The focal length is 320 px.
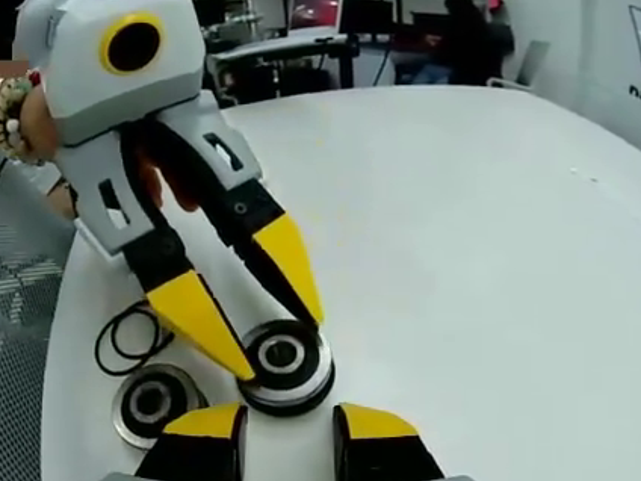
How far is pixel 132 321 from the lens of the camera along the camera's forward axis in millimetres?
161

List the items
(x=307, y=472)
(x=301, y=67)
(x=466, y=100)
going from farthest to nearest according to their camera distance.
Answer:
(x=301, y=67)
(x=466, y=100)
(x=307, y=472)

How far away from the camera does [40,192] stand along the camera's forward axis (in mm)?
221

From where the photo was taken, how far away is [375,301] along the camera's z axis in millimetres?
173

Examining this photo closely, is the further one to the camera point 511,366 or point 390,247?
point 390,247

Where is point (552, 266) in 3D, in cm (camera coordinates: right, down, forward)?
(17.1, 1.8, 18.9)

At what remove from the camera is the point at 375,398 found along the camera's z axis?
0.422 ft

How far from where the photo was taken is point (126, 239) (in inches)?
4.24

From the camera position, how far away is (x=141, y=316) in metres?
0.16

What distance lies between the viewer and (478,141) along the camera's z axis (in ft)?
1.23

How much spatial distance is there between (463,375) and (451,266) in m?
0.08

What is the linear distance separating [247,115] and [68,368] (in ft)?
1.44

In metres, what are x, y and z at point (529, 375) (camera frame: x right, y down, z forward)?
(0.110, 0.068, 0.129)

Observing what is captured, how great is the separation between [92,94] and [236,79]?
3.44m

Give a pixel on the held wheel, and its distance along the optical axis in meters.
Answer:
(287, 362), 0.124 meters

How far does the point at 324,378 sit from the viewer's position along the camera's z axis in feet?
0.40

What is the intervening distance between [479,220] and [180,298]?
22.2 cm

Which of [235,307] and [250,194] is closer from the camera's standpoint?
[250,194]
